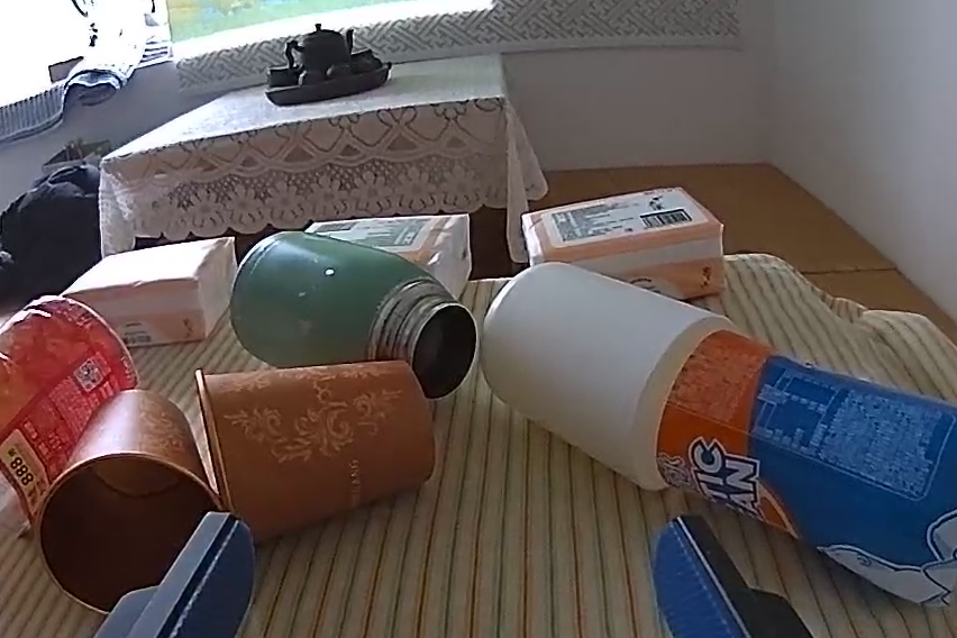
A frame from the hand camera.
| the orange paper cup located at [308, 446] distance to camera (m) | 0.243 |
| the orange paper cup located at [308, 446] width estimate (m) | 0.057 |
